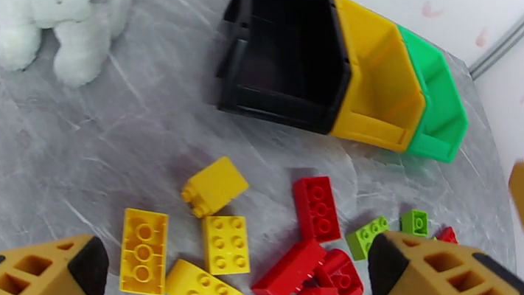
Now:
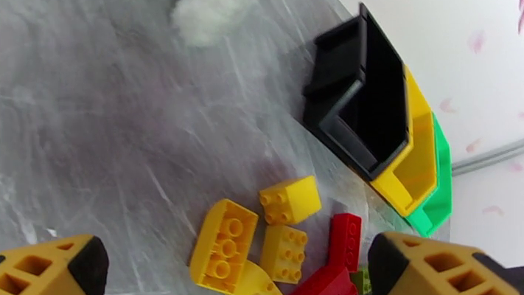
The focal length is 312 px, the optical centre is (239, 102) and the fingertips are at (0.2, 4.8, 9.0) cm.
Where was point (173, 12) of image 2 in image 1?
[53, 67]
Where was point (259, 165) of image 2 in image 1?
[175, 164]
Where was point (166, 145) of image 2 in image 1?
[76, 178]
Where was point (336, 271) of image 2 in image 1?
[300, 247]
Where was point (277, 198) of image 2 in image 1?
[188, 193]
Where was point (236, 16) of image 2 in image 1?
[92, 46]
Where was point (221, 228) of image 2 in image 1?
[129, 236]
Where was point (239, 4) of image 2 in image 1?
[87, 36]
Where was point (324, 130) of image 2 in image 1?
[233, 103]
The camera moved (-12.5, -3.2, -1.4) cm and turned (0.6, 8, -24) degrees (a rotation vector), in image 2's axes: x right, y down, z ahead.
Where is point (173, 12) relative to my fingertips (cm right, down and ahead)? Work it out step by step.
Same point in image 1: (53, 67)
Lens distortion: too large to triangulate
Depth: about 24.0 cm
Right of the camera: about -5.3 cm
Down from the camera: about -7.2 cm
From the fingertips = (right, down, depth) - fingertips = (-5.3, -7.2, 24.0) - (0.2, 4.8, 9.0) = (-5.5, -12.0, 15.0) cm
Between the fingers? no
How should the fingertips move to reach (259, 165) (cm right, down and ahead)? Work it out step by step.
Same point in image 1: (175, 164)
Lens distortion: small
Corrected for the turn = (175, 164) rotated by (-0.6, -8, 24) degrees = (107, 128)
Disparity in x = 107 - 259 = -152 px
Pixels from centre = 107 - 239 = -132 px
Depth = (focal length * move right - pixels from centre * move ahead) / disparity = (312 * (-12.5) - (-132) * (-1.4)) / (-152) = (-3900 - 184.8) / (-152) = -4084.8 / (-152) = 26.9 cm
Right of the camera = (x - centre x) * depth / focal length = (259 - 239) * 26.9 / 312 = 1.7 cm
Down from the camera = (y - centre y) * depth / focal length = (165 - 102) * 26.9 / 312 = 5.4 cm
From the fingertips = (right, down, depth) - fingertips = (1.7, 5.4, 26.9) - (0.2, 4.8, 9.0) = (1.5, 0.6, 17.9) cm
Between the fingers? no
